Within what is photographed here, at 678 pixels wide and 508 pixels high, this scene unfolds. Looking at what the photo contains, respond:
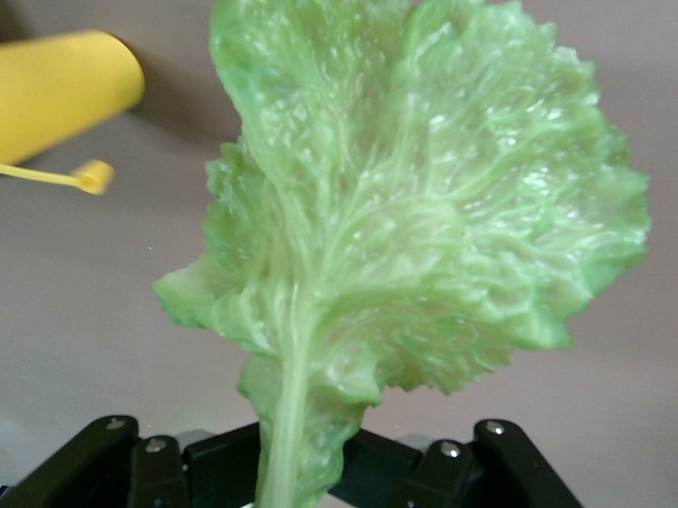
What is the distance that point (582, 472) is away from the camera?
0.468 meters

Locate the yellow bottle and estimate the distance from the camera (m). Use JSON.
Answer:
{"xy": [64, 91], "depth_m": 0.213}

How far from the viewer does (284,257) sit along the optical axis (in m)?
0.086

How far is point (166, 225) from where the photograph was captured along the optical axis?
34.8cm

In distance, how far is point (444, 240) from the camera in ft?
0.263

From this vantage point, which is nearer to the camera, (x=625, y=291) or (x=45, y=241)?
(x=625, y=291)

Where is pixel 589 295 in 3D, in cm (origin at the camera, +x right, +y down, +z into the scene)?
(4.9, 0.8, 8.0)

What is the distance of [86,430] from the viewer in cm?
10.2

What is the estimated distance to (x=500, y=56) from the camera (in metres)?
0.077

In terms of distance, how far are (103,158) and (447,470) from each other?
0.331m

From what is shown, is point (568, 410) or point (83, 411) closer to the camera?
point (568, 410)

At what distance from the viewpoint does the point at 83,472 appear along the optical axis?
0.293 feet

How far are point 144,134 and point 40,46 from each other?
8.5 centimetres

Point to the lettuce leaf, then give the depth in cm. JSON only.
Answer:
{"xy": [414, 222], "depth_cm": 8.1}

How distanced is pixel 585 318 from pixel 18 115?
40.0 centimetres

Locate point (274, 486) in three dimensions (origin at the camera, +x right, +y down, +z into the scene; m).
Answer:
(-0.015, 0.053, 0.094)

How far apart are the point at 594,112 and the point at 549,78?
0.011 m

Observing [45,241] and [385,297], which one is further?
[45,241]

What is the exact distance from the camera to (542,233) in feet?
0.265
